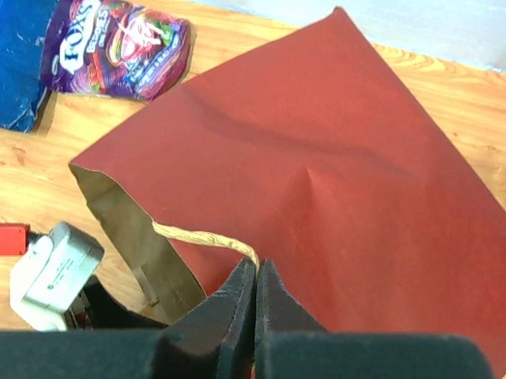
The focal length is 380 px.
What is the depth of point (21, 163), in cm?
41.0
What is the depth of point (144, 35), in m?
0.415
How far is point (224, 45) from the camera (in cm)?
45.0
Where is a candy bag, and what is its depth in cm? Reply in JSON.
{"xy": [109, 47], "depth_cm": 41.2}
